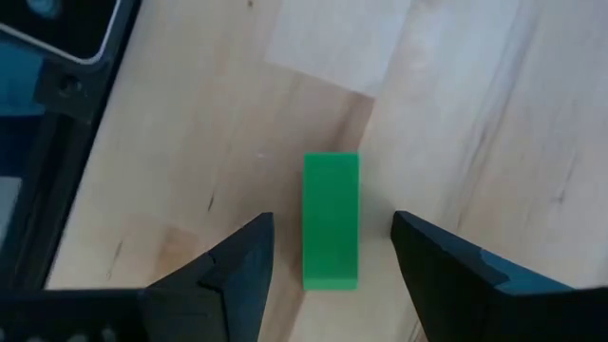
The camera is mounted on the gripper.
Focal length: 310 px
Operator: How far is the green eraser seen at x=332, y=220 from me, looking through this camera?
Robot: That's 102 millimetres.
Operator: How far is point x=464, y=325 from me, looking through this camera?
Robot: That's 67 millimetres.
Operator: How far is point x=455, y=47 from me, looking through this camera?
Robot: That's 107 millimetres.
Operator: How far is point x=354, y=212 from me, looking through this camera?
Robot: That's 102 millimetres.
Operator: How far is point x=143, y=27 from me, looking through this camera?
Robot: That's 113 millimetres.
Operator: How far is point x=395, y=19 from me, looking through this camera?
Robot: That's 107 millimetres.
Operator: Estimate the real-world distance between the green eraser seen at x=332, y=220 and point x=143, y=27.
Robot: I get 98 millimetres.
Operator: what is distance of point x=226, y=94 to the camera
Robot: I'd say 112 millimetres.
